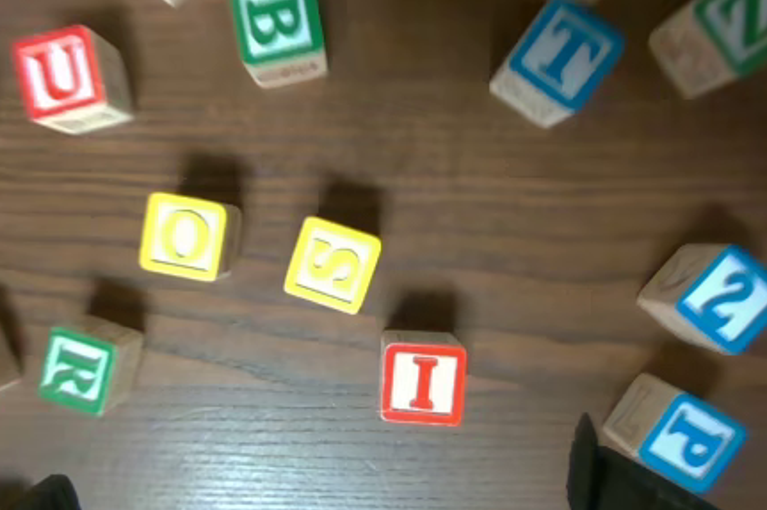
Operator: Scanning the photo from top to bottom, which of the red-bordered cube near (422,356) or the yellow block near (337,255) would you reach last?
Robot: the red-bordered cube
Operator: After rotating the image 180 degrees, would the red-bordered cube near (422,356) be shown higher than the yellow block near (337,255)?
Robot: yes
